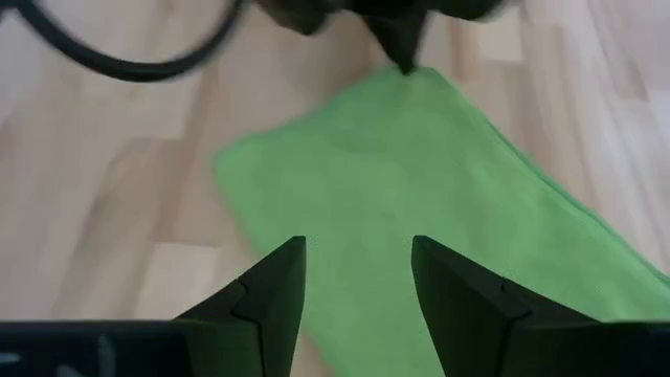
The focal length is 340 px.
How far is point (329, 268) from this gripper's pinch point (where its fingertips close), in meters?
0.114

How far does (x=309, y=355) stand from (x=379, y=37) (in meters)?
0.218

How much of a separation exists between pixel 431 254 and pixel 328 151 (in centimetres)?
17.2

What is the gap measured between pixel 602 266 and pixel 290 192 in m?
0.213

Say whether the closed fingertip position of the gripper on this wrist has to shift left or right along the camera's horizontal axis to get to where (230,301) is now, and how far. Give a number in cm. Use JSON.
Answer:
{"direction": "left", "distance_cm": 3.0}

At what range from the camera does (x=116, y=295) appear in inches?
8.23

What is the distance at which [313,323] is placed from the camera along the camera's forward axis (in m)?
0.204

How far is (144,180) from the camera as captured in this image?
9.53 inches

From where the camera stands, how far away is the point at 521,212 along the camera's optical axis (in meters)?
0.235

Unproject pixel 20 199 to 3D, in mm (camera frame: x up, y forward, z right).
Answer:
(-6, 234, -217)

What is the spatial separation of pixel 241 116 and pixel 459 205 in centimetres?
17.6

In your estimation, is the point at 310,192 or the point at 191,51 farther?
the point at 191,51

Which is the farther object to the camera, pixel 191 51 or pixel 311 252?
pixel 191 51

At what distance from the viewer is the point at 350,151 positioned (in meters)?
0.254

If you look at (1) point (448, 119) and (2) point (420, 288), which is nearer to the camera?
(2) point (420, 288)

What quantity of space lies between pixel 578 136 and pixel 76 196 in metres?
0.375

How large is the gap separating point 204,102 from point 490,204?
23.0cm

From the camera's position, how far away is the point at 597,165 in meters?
0.252

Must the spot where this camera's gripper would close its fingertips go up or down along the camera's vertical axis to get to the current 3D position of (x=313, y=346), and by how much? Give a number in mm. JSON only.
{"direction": "down", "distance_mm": 73}

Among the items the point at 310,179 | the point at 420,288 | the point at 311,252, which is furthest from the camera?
the point at 310,179

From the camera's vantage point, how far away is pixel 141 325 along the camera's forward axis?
35 millimetres

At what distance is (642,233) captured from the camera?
0.755 ft

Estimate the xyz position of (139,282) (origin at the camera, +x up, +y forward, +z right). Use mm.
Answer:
(-58, 213, -121)

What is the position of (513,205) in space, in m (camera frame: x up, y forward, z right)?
(-0.011, 0.237, 0.127)

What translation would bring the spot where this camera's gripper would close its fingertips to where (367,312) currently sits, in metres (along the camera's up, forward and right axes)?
(-0.056, 0.098, 0.011)

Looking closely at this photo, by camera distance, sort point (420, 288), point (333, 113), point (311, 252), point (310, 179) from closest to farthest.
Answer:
point (420, 288) < point (311, 252) < point (310, 179) < point (333, 113)

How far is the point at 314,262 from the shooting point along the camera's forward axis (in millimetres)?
219
